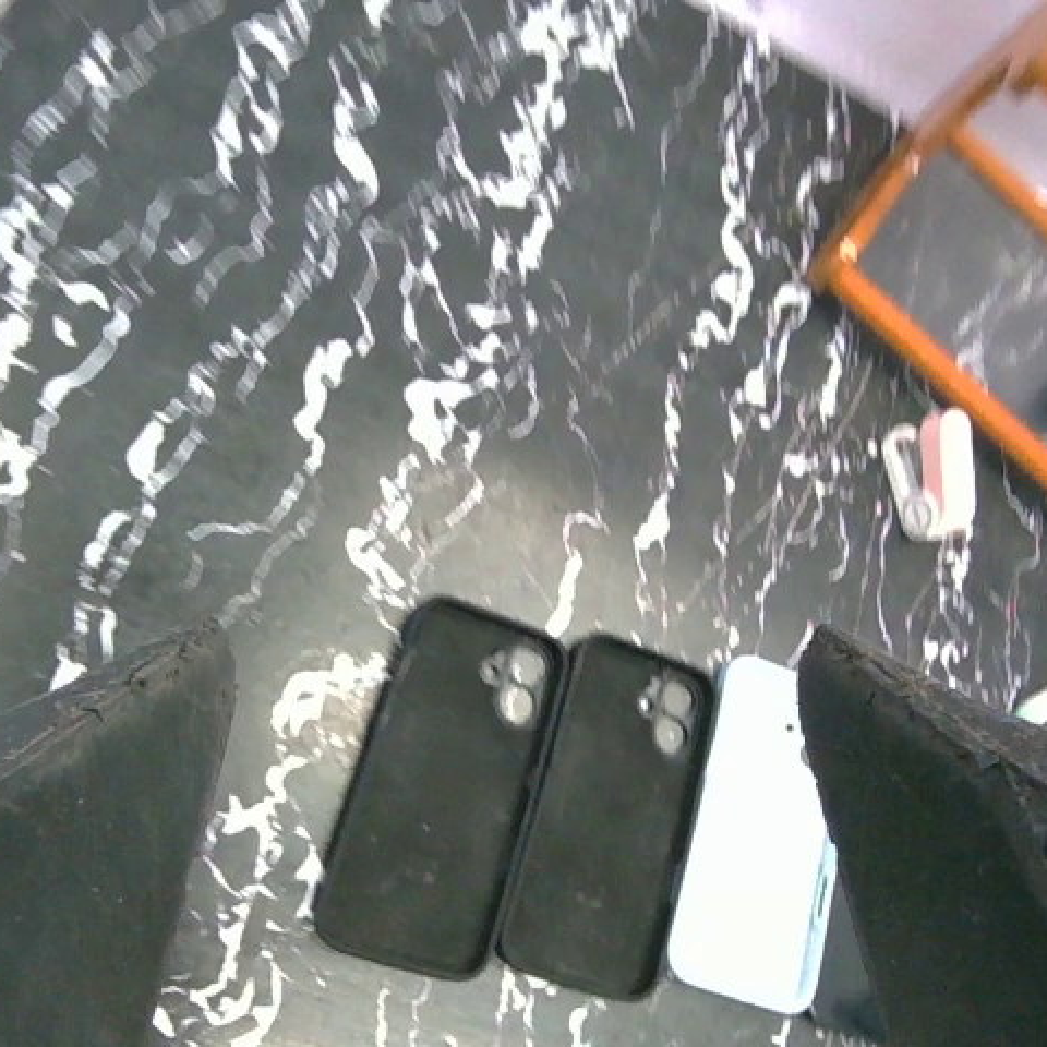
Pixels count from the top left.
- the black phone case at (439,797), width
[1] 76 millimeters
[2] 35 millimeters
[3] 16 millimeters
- 1
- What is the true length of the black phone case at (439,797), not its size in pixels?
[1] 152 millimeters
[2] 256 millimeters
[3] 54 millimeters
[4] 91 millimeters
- 1
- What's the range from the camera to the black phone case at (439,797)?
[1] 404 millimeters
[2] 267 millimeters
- 1
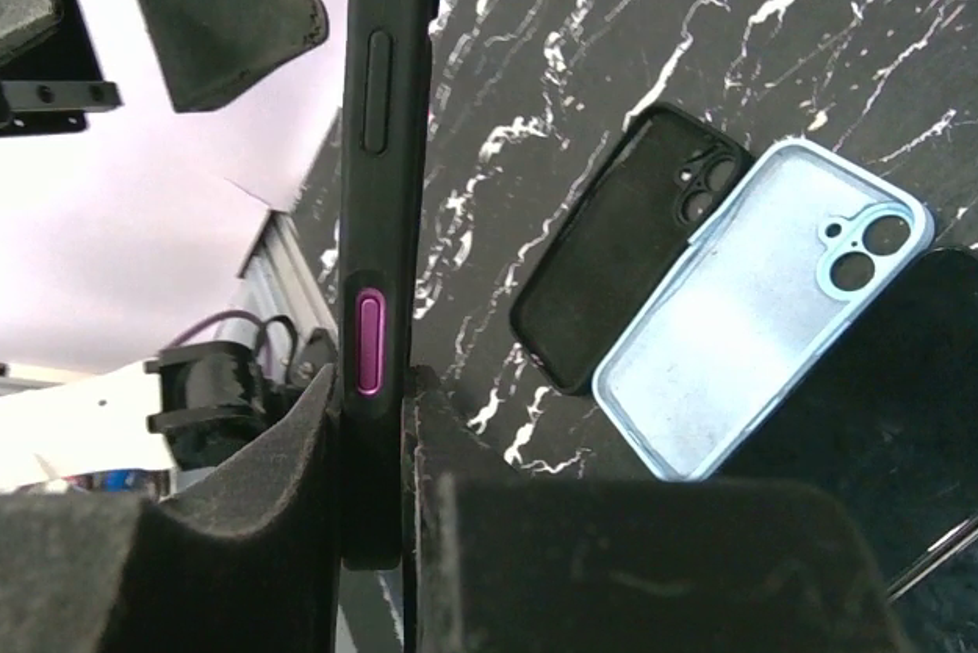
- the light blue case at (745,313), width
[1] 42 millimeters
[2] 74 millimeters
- 2
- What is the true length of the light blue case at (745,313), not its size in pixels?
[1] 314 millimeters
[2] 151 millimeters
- 2
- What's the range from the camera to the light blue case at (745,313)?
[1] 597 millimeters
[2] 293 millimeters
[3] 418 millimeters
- 2
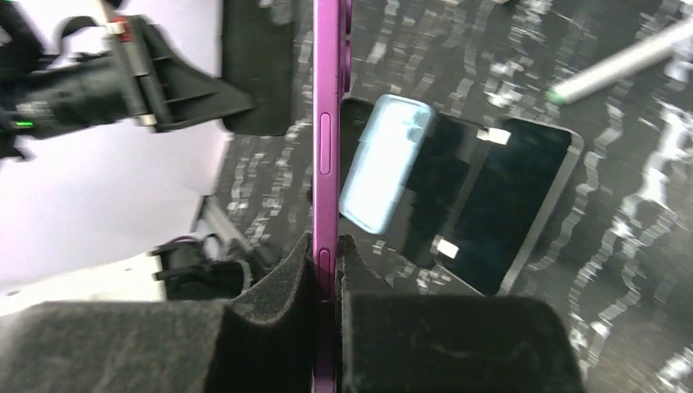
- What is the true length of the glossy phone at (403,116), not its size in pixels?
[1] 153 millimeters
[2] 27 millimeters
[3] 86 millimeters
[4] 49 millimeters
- 1
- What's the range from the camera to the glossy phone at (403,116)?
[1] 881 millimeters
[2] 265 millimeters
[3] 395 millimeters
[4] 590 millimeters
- 3
